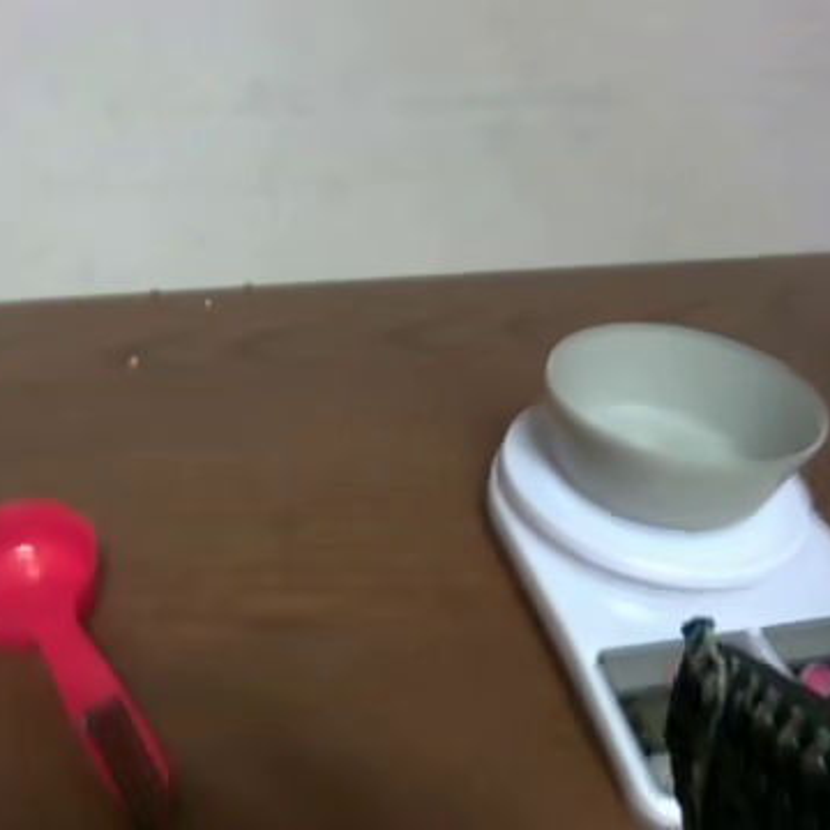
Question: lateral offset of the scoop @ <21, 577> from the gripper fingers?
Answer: left 13.5 cm

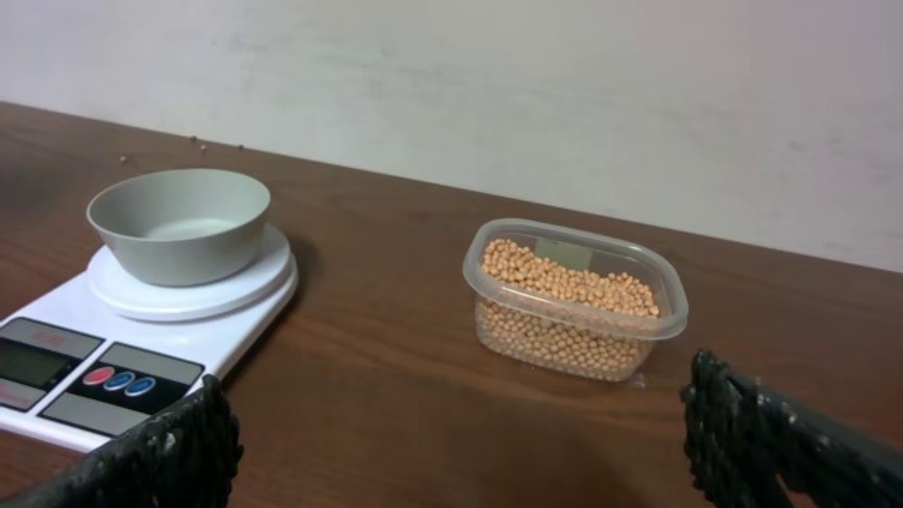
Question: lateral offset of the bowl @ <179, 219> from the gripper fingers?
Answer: left 22.7 cm

